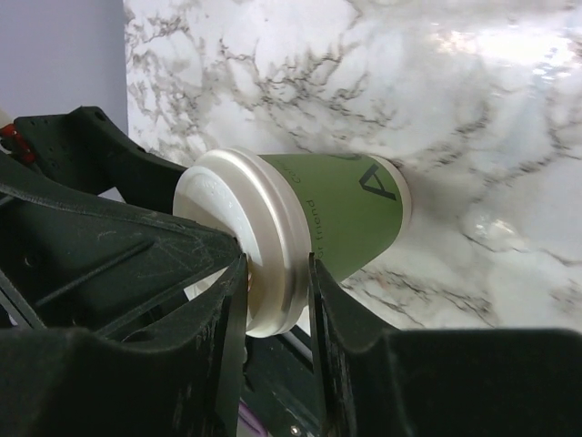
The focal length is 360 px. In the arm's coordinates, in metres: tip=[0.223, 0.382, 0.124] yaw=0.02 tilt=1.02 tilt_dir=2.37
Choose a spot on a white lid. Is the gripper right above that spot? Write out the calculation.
White lid: pixel (233, 193)
Spot straight below the gripper: (358, 243)
Offset right in the picture ≈ -0.009 m
Offset up in the picture ≈ 0.032 m
Picture right, in the arm's axes = (cos(yaw), sin(yaw)) = (cos(0.02), sin(0.02)) = (1.000, 0.020)
Picture up, in the arm's axes = (-sin(yaw), cos(yaw)) = (-0.020, 1.000)
Move = offset right × picture right + offset up × picture up = -0.009 × (1.000, 0.020) + 0.032 × (-0.020, 1.000) = (-0.010, 0.032) m
Target = tip + move = (0.223, 0.382) + (-0.010, 0.032) = (0.213, 0.414) m
Distance to move = √((-0.010)² + 0.032²) = 0.034 m
Lined up (within 0.02 m)? 0.034 ≥ 0.02, so no
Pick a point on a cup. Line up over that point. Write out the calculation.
Cup: pixel (336, 207)
Spot straight below the gripper: (358, 243)
Offset right in the picture ≈ 0.002 m
Offset up in the picture ≈ 0.022 m
Picture right, in the arm's axes = (cos(yaw), sin(yaw)) = (cos(0.02), sin(0.02)) = (1.000, 0.020)
Picture up, in the arm's axes = (-sin(yaw), cos(yaw)) = (-0.020, 1.000)
Move = offset right × picture right + offset up × picture up = 0.002 × (1.000, 0.020) + 0.022 × (-0.020, 1.000) = (0.002, 0.022) m
Target = tip + move = (0.223, 0.382) + (0.002, 0.022) = (0.225, 0.404) m
Distance to move = √(0.002² + 0.022²) = 0.022 m
Lined up before the move (within 0.02 m)? 0.022 ≥ 0.02, so no
